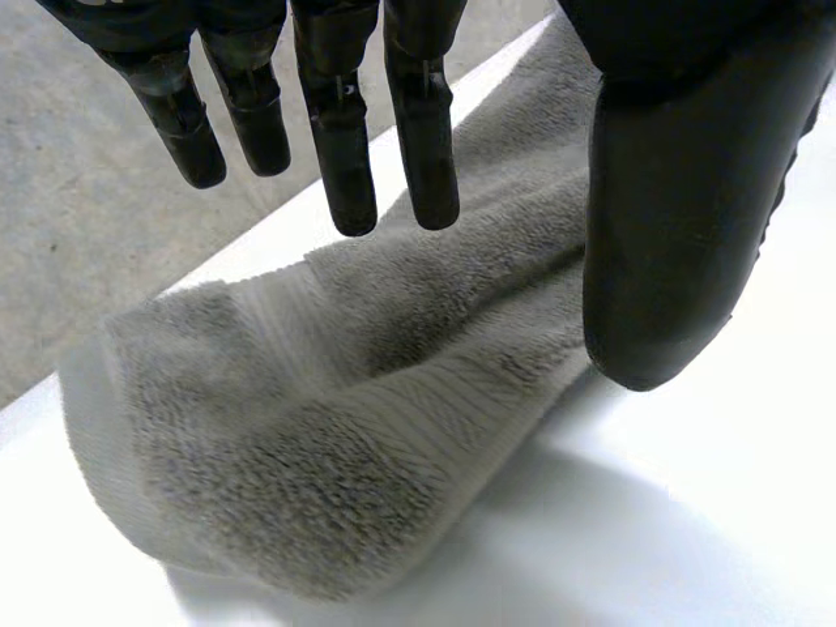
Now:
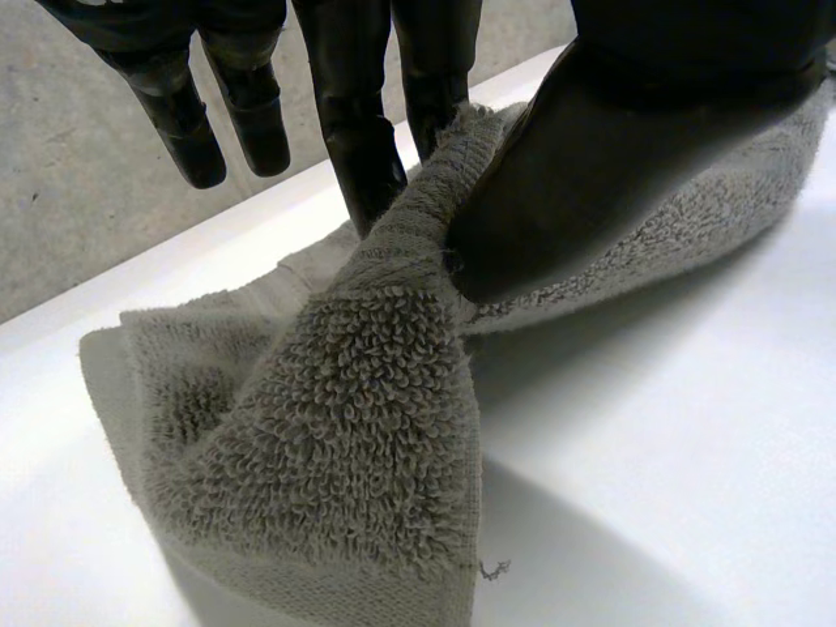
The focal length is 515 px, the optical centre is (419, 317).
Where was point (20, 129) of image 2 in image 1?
[29, 182]
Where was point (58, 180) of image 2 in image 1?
[73, 228]
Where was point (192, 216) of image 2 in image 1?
[211, 243]
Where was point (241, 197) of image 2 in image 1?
[257, 217]
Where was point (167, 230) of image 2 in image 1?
[189, 262]
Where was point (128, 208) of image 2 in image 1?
[147, 245]
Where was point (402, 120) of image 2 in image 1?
hidden
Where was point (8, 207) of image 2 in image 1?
[29, 262]
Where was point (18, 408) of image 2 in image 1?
[69, 470]
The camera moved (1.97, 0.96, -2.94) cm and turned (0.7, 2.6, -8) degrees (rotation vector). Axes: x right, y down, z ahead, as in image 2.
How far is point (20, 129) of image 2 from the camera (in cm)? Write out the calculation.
Same point in image 1: (29, 182)
Lens distortion: small
Corrected for the turn = (29, 182) rotated by (-0.7, -2.6, 8) degrees = (16, 128)
Shift in x = 16 - 20 = -4 px, too small to triangulate
Estimated depth: about 51.5 cm
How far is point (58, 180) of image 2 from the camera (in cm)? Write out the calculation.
Same point in image 1: (73, 228)
Lens distortion: small
Corrected for the turn = (73, 228) rotated by (-0.7, -2.6, 8) degrees = (55, 181)
Shift in x = 55 - 58 = -3 px, too small to triangulate
Estimated depth: about 54.3 cm
